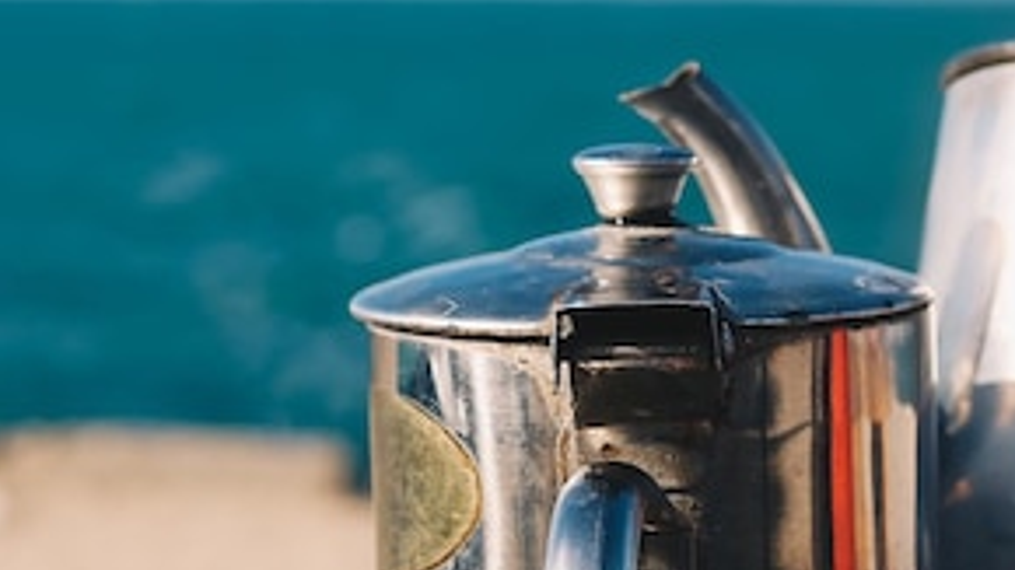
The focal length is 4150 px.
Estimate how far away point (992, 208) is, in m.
0.778
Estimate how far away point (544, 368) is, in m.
0.658
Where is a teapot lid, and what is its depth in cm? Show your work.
Pixel: (638, 264)
Opposite edges: (351, 305), (911, 278)
Apparent span = √((911 - 351)² + (305 - 278)²) = 561 px
Physical span ≈ 9.1 cm
Depth = focal length × physical span / apparent span = 4150 × 9.1 / 561 = 67.3 cm
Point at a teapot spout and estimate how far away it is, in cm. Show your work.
Pixel: (729, 159)
Opposite edges: (663, 82), (813, 250)
Apparent span = √((813 - 663)² + (250 - 82)²) = 225 px
Physical span ≈ 4.3 cm
Depth = focal length × physical span / apparent span = 4150 × 4.3 / 225 = 79.3 cm
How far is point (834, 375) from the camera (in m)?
0.669
